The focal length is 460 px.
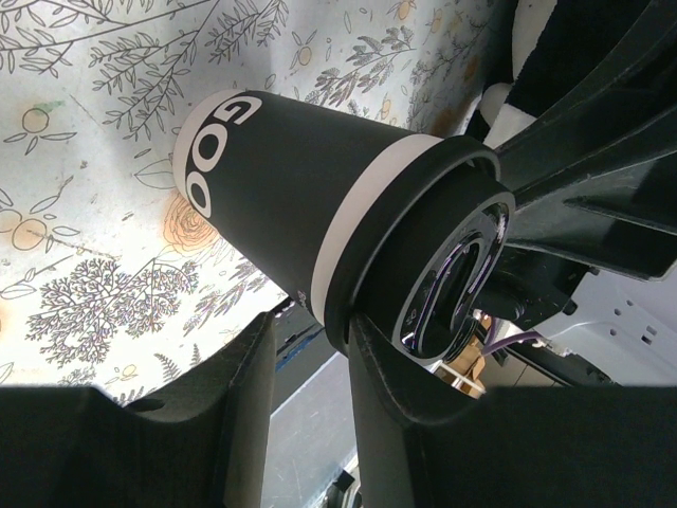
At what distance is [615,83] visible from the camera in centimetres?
19.2

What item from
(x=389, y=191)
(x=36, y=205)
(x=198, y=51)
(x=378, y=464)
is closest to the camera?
(x=378, y=464)

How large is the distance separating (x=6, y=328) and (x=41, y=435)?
17.8 centimetres

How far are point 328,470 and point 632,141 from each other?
629mm

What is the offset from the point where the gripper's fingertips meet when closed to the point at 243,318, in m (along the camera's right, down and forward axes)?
(-0.055, 0.022, 0.152)

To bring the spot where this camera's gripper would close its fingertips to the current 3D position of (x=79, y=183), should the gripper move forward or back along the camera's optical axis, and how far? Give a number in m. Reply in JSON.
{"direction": "forward", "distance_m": 0.019}

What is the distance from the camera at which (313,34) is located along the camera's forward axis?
22.9 cm

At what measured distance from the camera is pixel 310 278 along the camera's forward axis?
141mm

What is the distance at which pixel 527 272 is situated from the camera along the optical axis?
0.39 m

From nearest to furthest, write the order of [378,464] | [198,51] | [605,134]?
[378,464]
[198,51]
[605,134]

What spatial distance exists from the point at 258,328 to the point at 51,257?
104 millimetres

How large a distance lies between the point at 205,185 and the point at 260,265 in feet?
0.14

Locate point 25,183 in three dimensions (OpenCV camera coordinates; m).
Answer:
(-0.108, -0.024, 0.152)

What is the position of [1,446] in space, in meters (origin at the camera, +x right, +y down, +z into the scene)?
(-0.023, 0.013, 0.030)

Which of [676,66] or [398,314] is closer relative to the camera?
[398,314]

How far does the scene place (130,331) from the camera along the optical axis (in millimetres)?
224

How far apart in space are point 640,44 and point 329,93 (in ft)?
0.48

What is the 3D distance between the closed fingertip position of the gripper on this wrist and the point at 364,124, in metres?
0.07

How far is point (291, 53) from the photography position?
223 millimetres

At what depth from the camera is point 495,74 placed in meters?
0.45

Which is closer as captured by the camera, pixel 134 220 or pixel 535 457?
pixel 535 457

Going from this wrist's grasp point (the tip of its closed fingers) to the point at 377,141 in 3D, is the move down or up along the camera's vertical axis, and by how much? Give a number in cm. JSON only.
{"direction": "up", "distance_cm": 5.6}

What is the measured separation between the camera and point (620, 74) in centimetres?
19.1

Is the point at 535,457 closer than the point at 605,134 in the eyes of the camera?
Yes

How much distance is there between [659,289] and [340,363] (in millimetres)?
468

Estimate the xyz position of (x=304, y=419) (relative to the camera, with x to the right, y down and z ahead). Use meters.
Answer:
(-0.037, 0.175, 0.477)

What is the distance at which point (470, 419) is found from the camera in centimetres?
4.2
